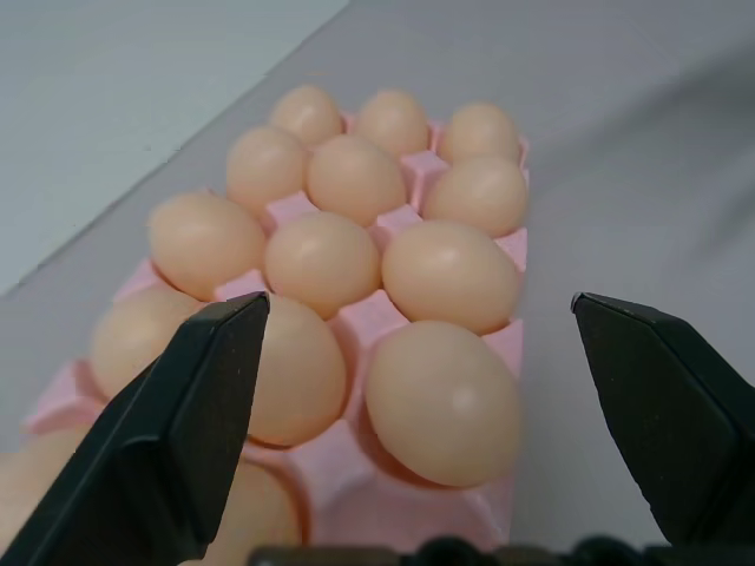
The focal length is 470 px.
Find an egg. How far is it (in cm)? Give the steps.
Location: (355, 182)
Opposite edges: (311, 162), (406, 199)
Span in the image = √((406 - 311)² + (199 - 162)²) = 102 px
Actual span ≈ 4.0 cm
Depth = focal length · actual span / span in the image = 470 · 4.0 / 102 = 18.4 cm
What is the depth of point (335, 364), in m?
0.13
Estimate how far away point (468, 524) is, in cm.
11.4
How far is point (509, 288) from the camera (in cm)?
15.2
